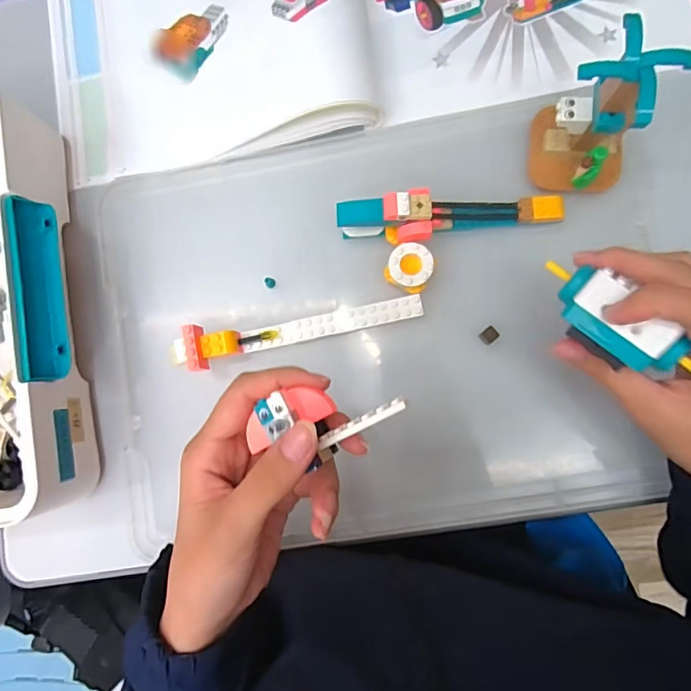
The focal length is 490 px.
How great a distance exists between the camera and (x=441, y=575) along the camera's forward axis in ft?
0.955

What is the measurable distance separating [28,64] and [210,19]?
0.607 feet

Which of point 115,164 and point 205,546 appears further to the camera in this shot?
point 115,164

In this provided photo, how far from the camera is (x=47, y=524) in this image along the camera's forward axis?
403mm

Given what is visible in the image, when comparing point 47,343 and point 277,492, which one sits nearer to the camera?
point 277,492

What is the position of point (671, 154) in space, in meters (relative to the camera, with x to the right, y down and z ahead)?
(0.236, -0.138, 0.357)

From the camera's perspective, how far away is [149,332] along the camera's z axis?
377 mm

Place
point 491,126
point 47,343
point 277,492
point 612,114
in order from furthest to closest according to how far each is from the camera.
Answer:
point 491,126
point 47,343
point 612,114
point 277,492

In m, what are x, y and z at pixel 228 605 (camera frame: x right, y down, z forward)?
(-0.056, 0.125, 0.236)

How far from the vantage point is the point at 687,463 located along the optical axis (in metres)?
0.267

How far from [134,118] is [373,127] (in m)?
0.193

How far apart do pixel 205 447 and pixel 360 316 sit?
0.512 feet

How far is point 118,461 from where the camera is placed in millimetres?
377

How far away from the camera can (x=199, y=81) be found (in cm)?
39.0

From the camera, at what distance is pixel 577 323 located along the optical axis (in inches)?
9.87

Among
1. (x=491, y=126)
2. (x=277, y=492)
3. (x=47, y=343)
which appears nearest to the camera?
(x=277, y=492)

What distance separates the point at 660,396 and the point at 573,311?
6.2 cm

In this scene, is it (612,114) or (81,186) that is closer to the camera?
(612,114)

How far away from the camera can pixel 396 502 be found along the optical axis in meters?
0.360

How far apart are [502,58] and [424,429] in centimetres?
29.0

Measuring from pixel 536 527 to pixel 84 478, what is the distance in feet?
1.312

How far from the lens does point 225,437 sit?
244 millimetres

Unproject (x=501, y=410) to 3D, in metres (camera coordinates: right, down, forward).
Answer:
(0.115, 0.048, 0.362)
